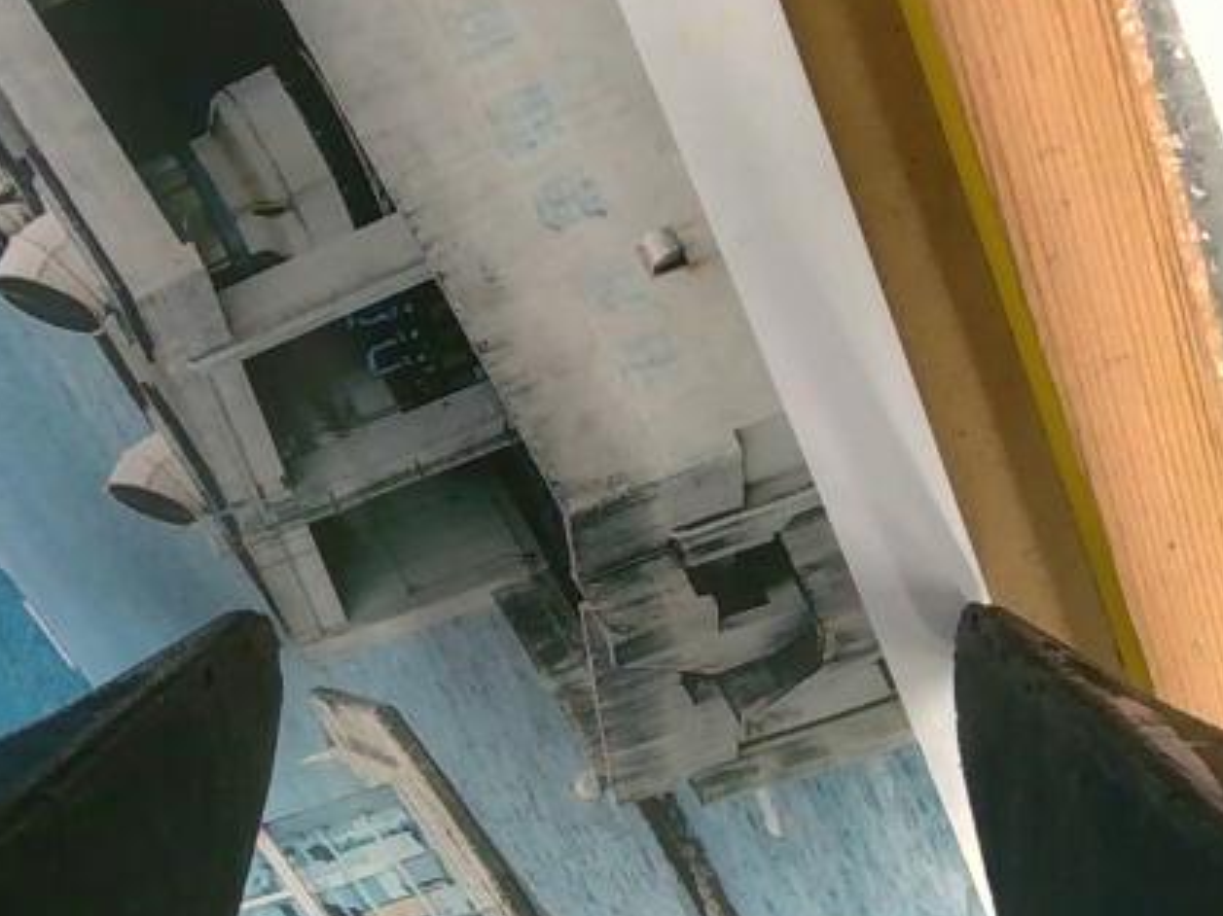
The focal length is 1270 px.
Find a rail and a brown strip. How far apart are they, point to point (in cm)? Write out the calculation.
Rail: pixel (1096, 217), depth ≈ 12.4 cm
Brown strip: pixel (894, 132), depth ≈ 12.8 cm
Gap in the image plane ≈ 2.1 cm
Depth gap = 12.8 - 12.4 = 0.4 cm
Straight-line distance = √(gap in the image plane² + depth gap²) = √(2.1² + 0.4²) = 2.1 cm
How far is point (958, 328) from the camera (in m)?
0.137
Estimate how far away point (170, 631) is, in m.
0.158
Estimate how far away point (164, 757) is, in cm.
11.1
